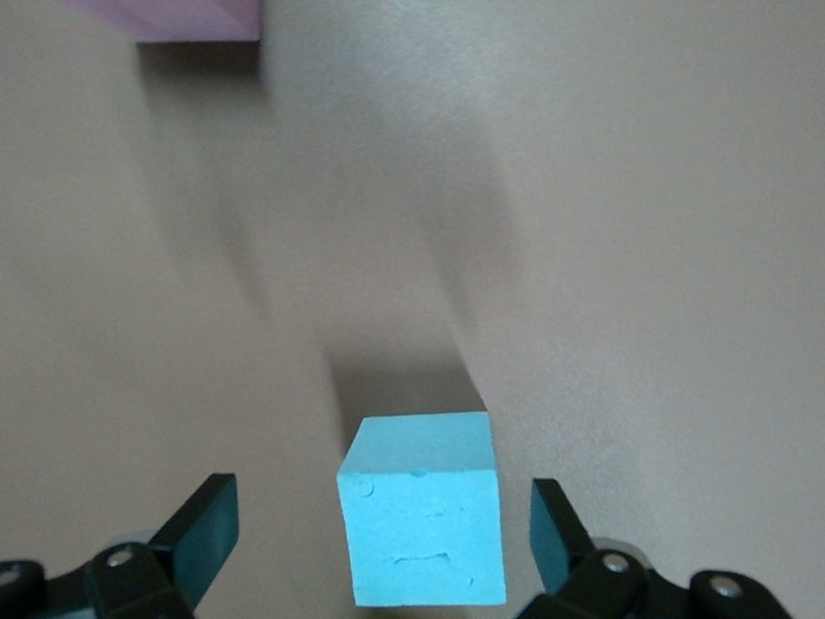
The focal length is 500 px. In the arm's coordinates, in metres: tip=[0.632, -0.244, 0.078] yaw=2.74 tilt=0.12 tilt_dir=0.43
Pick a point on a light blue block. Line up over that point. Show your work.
Light blue block: at (417, 476)
Spot straight below the gripper: (398, 453)
Gap right in the picture: about 0.009 m
Gap up in the picture: about -0.003 m
Picture right, in the arm's axes = (cos(yaw), sin(yaw)) = (cos(2.74), sin(2.74)) = (-0.920, 0.391)
Picture up, in the arm's axes = (-sin(yaw), cos(yaw)) = (-0.391, -0.920)
Move = gap right * picture right + gap up * picture up = 0.009 * (-0.920, 0.391) + (-0.003) * (-0.391, -0.920) = (-0.007, 0.006) m
New position = tip + move = (0.632, -0.244) + (-0.007, 0.006) = (0.625, -0.238) m
Length of the move = sqrt((-0.007)^2 + 0.006^2) = 0.009 m
Lined up before moving (within 0.02 m)? 0.009 < 0.02, so yes
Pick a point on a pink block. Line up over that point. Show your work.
Pink block: at (147, 19)
Spot straight below the gripper: (398, 453)
Gap right in the picture: about -0.098 m
Gap up in the picture: about 0.174 m
Picture right, in the arm's axes = (cos(yaw), sin(yaw)) = (cos(2.74), sin(2.74)) = (-0.920, 0.391)
Picture up, in the arm's axes = (-sin(yaw), cos(yaw)) = (-0.391, -0.920)
Move = gap right * picture right + gap up * picture up = -0.098 * (-0.920, 0.391) + 0.174 * (-0.391, -0.920) = (0.022, -0.198) m
New position = tip + move = (0.632, -0.244) + (0.022, -0.198) = (0.654, -0.442) m
Length of the move = sqrt(0.022^2 + (-0.198)^2) = 0.199 m
Lined up before moving (within 0.02 m)? 0.199 >= 0.02, so no
